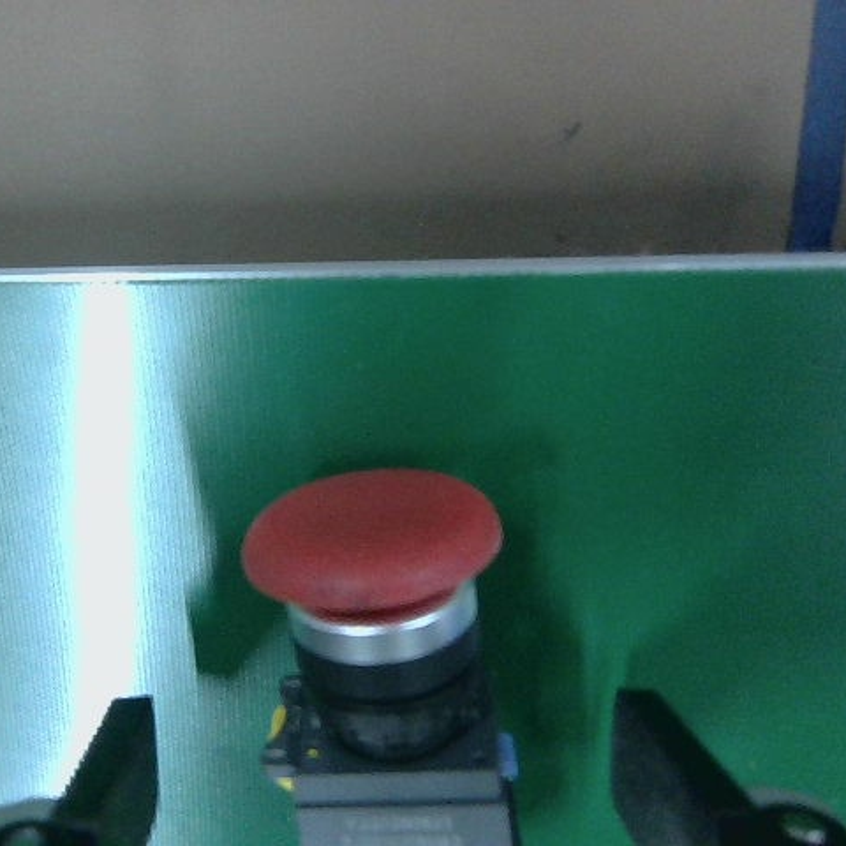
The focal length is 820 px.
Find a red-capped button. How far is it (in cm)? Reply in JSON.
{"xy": [372, 545], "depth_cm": 12.2}
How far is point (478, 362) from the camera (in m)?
0.137
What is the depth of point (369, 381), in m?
0.140
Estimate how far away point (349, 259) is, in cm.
20.3
